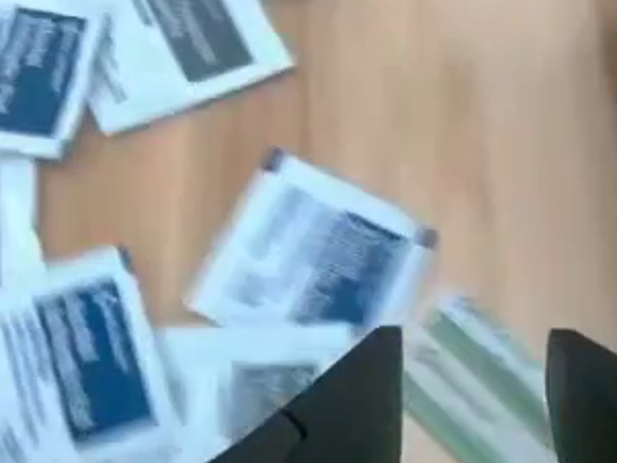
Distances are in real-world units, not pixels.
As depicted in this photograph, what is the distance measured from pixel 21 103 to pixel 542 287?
150mm

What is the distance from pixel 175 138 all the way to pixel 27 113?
0.04 metres

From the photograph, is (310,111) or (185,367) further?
(310,111)

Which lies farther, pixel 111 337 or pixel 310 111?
pixel 310 111

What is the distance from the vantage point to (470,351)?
0.578 feet

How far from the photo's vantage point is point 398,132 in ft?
0.64

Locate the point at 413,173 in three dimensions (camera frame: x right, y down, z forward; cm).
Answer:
(3.1, -1.7, 19.2)

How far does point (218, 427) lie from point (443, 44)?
0.13 metres

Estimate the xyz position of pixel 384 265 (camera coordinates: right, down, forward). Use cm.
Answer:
(2.1, 0.9, 18.2)

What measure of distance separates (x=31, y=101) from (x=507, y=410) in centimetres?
15.0

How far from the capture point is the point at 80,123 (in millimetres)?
189

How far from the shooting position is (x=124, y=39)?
197 mm

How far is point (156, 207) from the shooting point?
18.3 centimetres

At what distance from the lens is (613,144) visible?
200mm

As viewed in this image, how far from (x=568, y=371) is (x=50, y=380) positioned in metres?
0.12

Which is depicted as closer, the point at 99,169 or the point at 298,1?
the point at 99,169

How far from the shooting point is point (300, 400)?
79mm

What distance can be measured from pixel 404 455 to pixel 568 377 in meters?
0.09

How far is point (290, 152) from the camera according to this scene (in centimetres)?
19.1

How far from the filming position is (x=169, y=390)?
16.7 cm

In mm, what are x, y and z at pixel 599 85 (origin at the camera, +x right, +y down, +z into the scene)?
(95, -48, 207)
